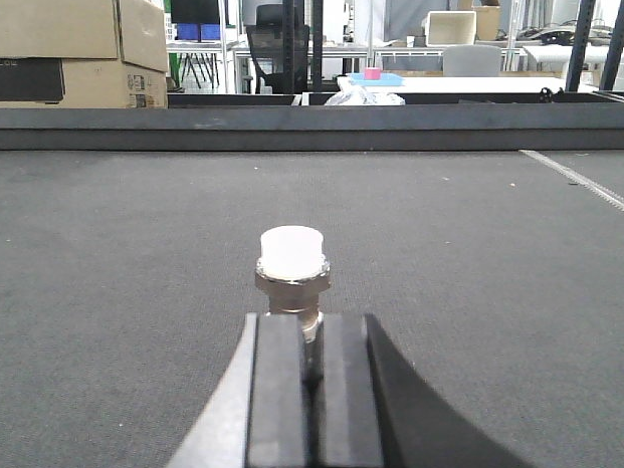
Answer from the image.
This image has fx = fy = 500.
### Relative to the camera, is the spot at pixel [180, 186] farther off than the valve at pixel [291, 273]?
yes

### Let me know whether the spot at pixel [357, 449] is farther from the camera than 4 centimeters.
yes

